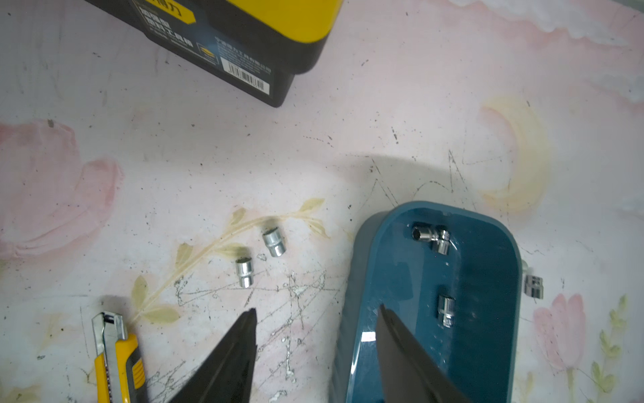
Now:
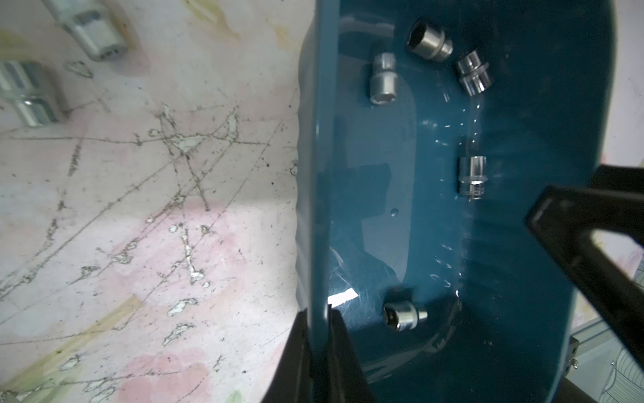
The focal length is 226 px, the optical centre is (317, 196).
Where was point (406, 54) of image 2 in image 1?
[414, 240]
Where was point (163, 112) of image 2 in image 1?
[291, 274]
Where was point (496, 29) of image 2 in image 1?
[463, 231]
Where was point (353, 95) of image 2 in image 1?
[386, 263]
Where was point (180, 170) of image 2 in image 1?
[293, 304]
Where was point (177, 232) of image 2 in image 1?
[285, 342]
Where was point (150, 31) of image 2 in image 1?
[293, 239]
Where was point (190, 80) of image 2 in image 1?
[306, 259]
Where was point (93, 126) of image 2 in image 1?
[260, 282]
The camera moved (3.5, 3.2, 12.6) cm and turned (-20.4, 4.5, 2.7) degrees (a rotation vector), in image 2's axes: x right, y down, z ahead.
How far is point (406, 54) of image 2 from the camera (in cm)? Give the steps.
In image 1: (414, 240)
Lens distortion: small, but non-square pixels can throw off triangulation
Depth by eye ≈ 14.5 cm
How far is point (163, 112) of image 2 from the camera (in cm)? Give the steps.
In image 1: (291, 274)
Lens distortion: small
With the camera's turn undone = (291, 274) rotated by (20.4, -4.5, -2.7) degrees = (276, 192)
Disparity in x = 276 − 163 = 113 px
Pixels from centre = 276 − 317 = -41 px
Depth = (focal length × move right − pixels from centre × move ahead) / disparity = (226 × 3.5 − (-41) × 12.6) / 113 = (791 − (-516.6)) / 113 = 1307.6 / 113 = 11.6 cm
